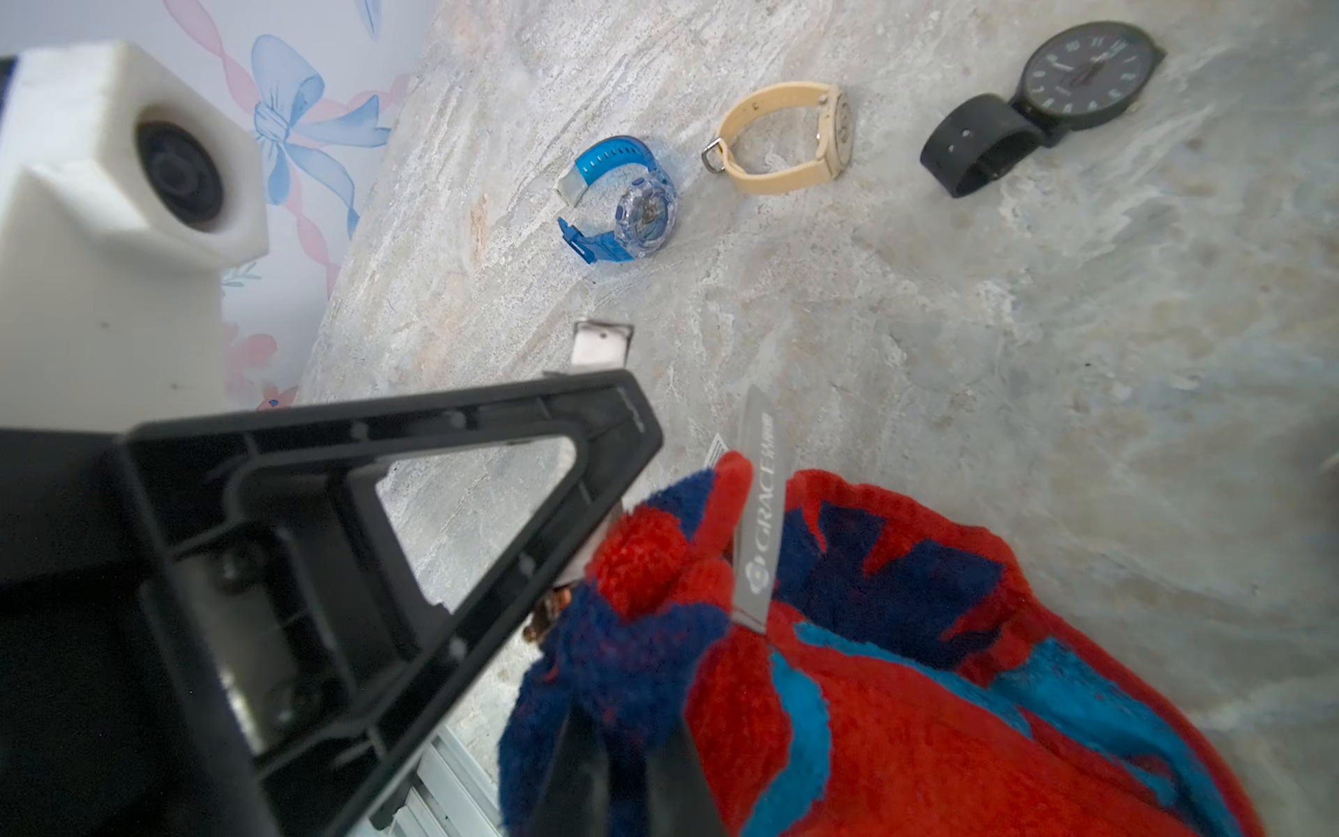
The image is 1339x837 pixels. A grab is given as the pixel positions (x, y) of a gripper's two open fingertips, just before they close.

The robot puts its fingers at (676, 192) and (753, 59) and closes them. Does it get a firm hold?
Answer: No

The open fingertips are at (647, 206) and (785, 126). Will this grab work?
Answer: No

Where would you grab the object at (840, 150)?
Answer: [[740, 216], [822, 78]]

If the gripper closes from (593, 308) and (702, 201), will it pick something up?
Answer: No

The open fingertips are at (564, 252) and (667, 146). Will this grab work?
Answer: Yes

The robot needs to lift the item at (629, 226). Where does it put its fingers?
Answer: [[567, 260], [668, 146]]

